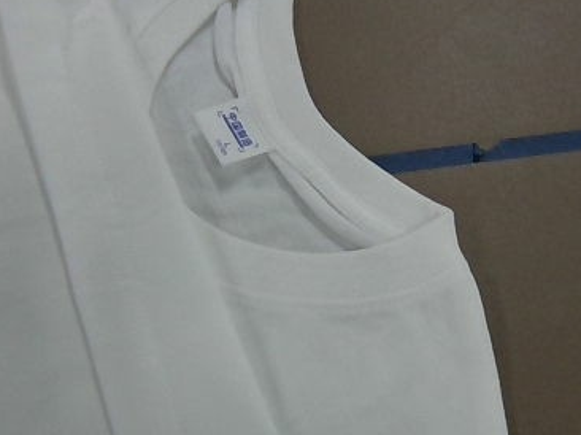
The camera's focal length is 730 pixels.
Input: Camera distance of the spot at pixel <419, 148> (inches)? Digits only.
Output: 12.6
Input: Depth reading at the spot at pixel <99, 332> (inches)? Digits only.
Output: 11.4
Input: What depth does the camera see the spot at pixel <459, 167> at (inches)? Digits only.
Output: 12.3
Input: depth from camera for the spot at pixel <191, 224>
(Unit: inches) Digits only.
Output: 12.0
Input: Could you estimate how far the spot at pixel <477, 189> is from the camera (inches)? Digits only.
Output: 12.1
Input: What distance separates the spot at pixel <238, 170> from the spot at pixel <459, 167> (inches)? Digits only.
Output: 3.7
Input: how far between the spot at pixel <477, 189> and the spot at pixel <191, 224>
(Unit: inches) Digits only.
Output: 4.8
